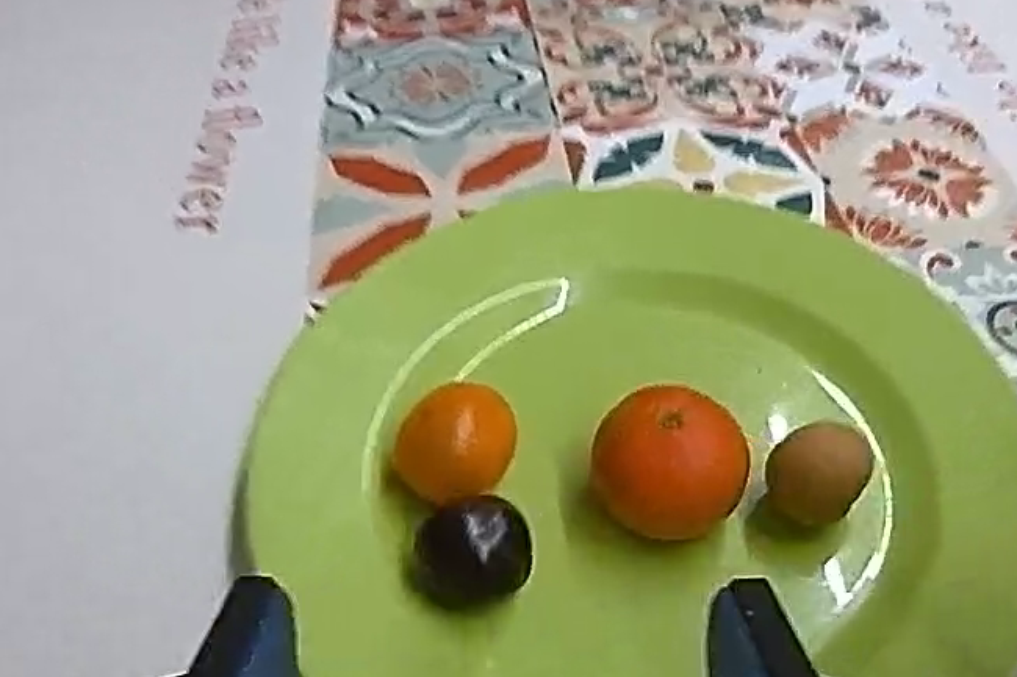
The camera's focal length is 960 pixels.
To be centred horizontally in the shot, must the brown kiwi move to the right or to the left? left
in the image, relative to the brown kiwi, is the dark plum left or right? left
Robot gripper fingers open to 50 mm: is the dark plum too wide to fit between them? No.
